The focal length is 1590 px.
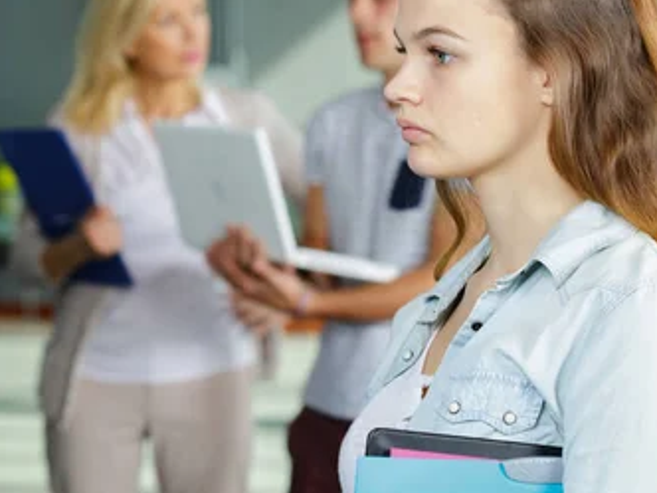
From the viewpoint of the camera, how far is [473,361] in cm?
137

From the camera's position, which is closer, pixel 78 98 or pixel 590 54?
pixel 590 54

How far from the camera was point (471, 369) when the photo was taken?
4.50 feet

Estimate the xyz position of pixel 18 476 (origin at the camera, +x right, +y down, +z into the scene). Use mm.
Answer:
(-1196, 887, 6105)

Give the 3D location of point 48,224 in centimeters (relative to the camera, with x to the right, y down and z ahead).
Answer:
(-59, -5, 335)

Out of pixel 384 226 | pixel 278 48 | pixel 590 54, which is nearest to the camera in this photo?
pixel 590 54

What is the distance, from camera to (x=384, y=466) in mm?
1315

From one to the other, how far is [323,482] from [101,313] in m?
0.64

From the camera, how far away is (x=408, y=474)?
1311 millimetres

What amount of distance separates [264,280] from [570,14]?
70.9 inches

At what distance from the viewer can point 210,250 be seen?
320 centimetres

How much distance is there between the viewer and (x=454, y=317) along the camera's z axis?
1.58m

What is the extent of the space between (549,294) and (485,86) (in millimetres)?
188

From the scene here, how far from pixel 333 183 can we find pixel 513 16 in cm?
162

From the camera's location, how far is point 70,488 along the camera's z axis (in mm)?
3242

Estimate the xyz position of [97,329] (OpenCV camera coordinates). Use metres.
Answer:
(-0.47, 0.17, 3.24)

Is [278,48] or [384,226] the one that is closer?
[384,226]

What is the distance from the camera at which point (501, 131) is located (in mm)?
1395

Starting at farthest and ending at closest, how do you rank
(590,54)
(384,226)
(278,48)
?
1. (278,48)
2. (384,226)
3. (590,54)

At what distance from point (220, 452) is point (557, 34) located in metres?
2.05

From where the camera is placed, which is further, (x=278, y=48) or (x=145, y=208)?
(x=278, y=48)

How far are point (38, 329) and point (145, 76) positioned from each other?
7105 mm

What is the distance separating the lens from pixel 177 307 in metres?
3.28
